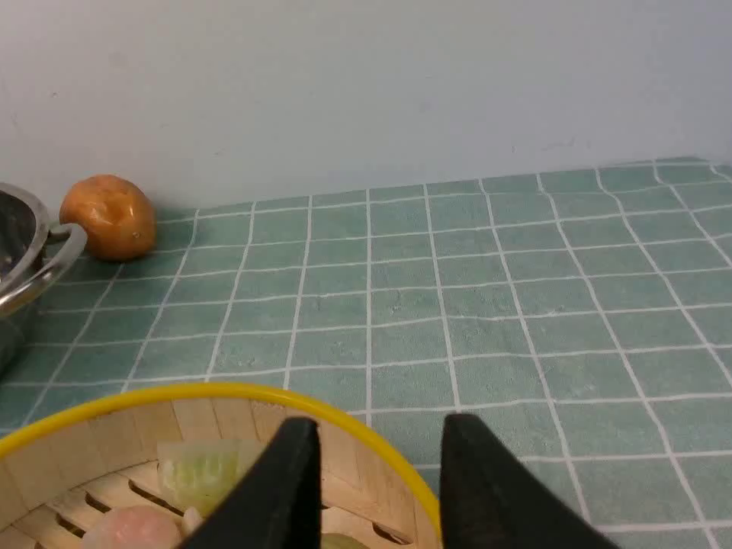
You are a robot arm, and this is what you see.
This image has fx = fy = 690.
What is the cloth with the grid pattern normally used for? Covering a table
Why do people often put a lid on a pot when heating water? A lid keeps the heat in, so the water boils sooner.
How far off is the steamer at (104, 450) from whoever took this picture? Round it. Roughly 29 centimetres.
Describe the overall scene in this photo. A table is covered with a green cloth patterned with a white grid, in front of a plain pale wall. In the lower left is a round, yellow-rimmed container with slats and some food-like items inside, while a metal container and a round orange-brown item sit at the far left. Two dark gripper fingers reach up from the bottom edge.
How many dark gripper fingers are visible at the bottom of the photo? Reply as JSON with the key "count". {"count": 2}
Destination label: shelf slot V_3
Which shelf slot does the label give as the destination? V_3
